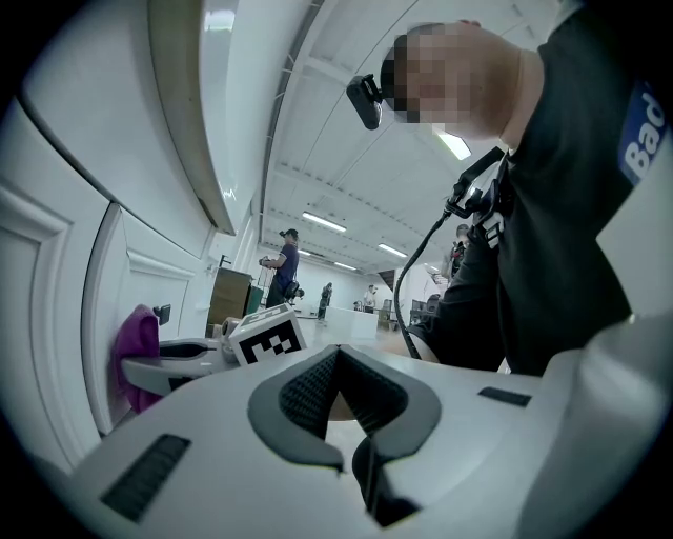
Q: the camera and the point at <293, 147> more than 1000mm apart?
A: Yes
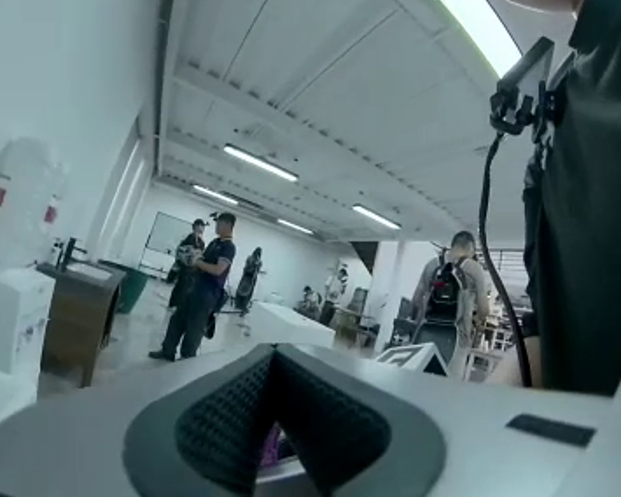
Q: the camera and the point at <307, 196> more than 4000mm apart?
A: Yes
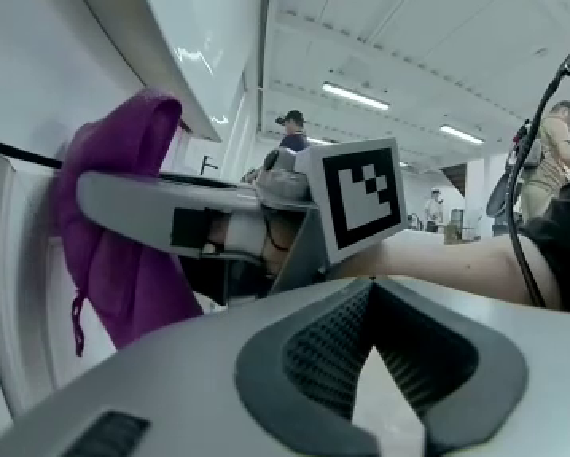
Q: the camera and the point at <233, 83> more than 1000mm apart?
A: Yes
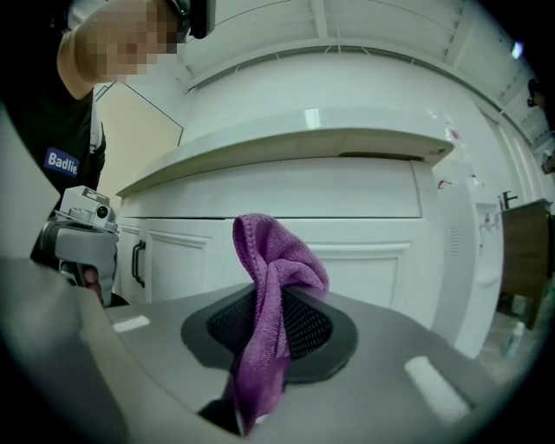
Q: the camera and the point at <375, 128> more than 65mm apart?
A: Yes
